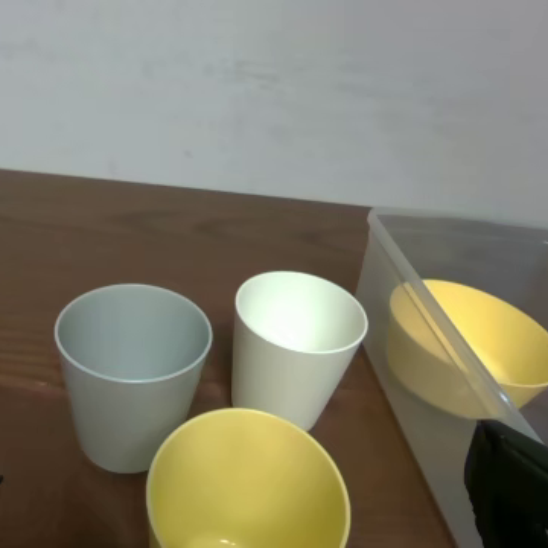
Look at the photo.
If the gripper moves left in the camera's view, relative to the white cup at (x=300, y=317) is it heading away from it or toward it?
away from it
In a Cartesian frame with y pointing up over the image, would subtracting the y of the white cup at (x=300, y=317) from the y of the yellow cup at (x=245, y=489) give a negative or positive number?
negative
